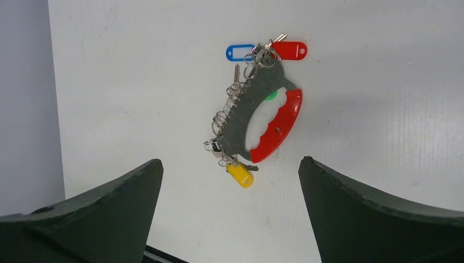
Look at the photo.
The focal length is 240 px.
hmm, the red clip located at [292, 50]... left of my hand or right? Reply in plain English.
The side of the gripper that the red clip located at [292, 50] is on is the right.

How far ahead of the fingertips, along the gripper's axis, is the red clip located at [292, 50]? Reply in plain English.
Depth-wise, along the approach, the red clip located at [292, 50] lies in front of the fingers by 0.183 meters.

